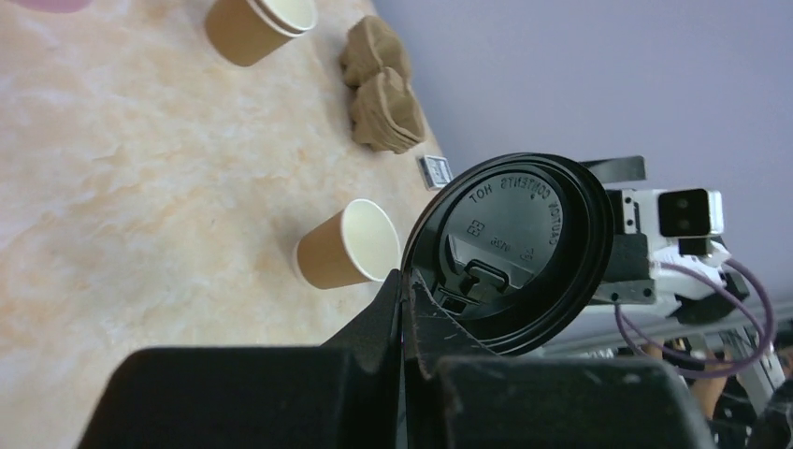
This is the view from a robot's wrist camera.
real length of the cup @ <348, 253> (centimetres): 11.0
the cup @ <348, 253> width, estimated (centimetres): 7.4
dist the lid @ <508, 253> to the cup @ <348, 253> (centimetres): 22.7
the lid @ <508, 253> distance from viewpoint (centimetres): 17.2
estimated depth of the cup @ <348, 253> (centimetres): 37.7
